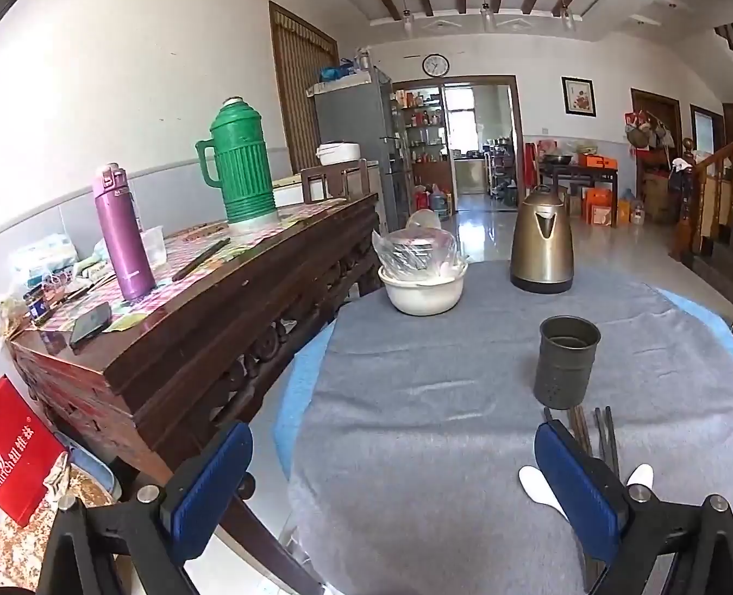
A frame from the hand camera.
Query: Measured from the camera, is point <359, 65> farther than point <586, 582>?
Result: yes
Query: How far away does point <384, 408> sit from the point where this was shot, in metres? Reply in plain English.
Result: Close to 0.43 m.
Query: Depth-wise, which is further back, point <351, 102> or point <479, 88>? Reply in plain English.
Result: The farther one is point <479, 88>.
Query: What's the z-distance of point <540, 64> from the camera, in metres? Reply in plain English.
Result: Approximately 3.23 m.
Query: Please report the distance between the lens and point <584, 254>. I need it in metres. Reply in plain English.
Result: Its depth is about 2.48 m.
